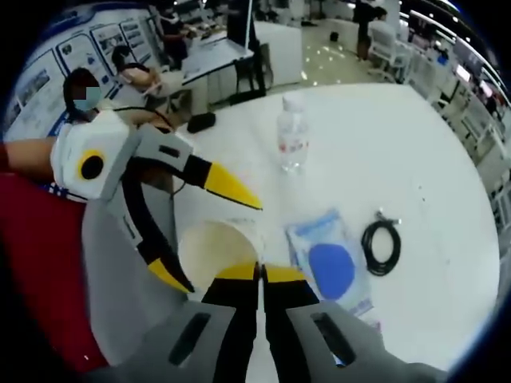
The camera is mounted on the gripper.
After a horizontal flip of the picture, which one should I tell a viewer is the rightmost, the paper cup or the bottle at (291, 123)? Answer in JSON.
=> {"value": "the paper cup"}
If crop_x is updated from the blue-and-white wipes pack's center x to the paper cup's center x, does the crop move toward the right or left? Answer in JSON.
=> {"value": "left"}
When painting this scene from back to front, would the bottle at (291, 123) be painted after the paper cup? Answer in JSON.
=> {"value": "no"}
If an ultrasonic sensor beside the lens pinged both, which echo would return first: the paper cup or the bottle at (291, 123)? Answer in JSON.
=> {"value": "the paper cup"}
